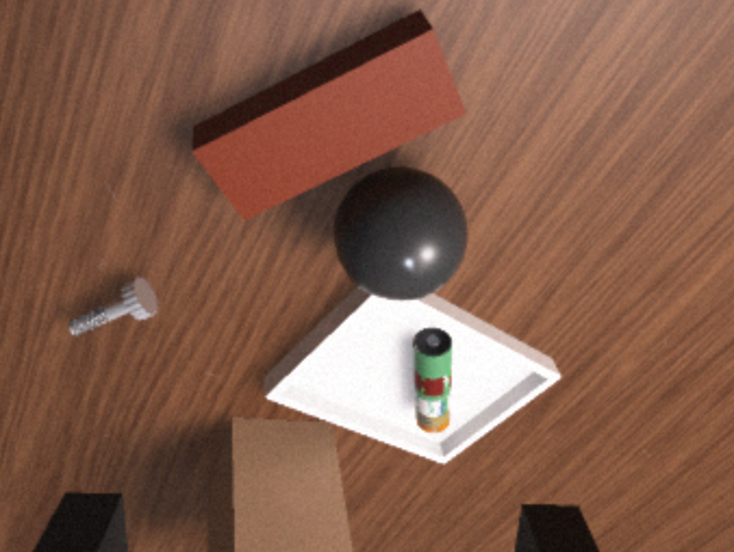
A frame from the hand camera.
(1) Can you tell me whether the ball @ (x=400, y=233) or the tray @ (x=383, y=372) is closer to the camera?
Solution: The ball
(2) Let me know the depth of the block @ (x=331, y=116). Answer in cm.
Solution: 24.7 cm
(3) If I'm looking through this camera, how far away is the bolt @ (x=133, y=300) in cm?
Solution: 29.5 cm
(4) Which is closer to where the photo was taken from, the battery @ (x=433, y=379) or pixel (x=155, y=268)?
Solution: Pixel (x=155, y=268)
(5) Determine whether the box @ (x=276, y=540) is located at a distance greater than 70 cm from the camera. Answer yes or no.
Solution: No
